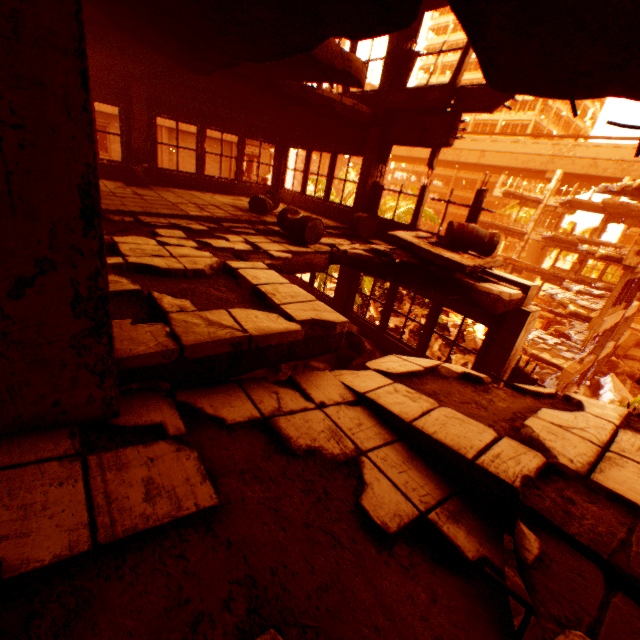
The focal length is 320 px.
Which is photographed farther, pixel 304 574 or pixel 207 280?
pixel 207 280

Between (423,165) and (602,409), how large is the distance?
212ft

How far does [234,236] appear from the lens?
6070 millimetres

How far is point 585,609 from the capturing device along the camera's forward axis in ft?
5.18

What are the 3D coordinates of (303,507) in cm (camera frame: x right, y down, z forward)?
(-10, 111, 189)

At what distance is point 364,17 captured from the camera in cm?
233

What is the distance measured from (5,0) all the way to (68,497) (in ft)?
6.36

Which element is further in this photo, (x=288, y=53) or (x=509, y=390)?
(x=509, y=390)

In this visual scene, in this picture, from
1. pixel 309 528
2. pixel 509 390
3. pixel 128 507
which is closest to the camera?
pixel 128 507

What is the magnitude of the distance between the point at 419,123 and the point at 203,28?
5828mm

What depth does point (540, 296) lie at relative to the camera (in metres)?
42.2

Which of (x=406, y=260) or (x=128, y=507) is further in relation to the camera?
(x=406, y=260)

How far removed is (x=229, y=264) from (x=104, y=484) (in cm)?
302

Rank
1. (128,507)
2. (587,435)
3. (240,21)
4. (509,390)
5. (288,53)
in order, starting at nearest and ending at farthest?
(128,507) < (587,435) < (240,21) < (288,53) < (509,390)

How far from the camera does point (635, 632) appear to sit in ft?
4.91

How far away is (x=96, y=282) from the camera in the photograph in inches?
63.2

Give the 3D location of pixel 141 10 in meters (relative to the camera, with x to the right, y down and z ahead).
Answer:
(-1.89, -3.27, 3.38)

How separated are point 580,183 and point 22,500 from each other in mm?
52921

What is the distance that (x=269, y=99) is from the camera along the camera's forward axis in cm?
756

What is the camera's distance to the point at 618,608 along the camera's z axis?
1.59 metres

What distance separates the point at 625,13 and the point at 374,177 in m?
7.21

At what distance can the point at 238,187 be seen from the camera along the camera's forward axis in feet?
38.5

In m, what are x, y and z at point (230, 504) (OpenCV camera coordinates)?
(-0.49, 1.01, 1.75)
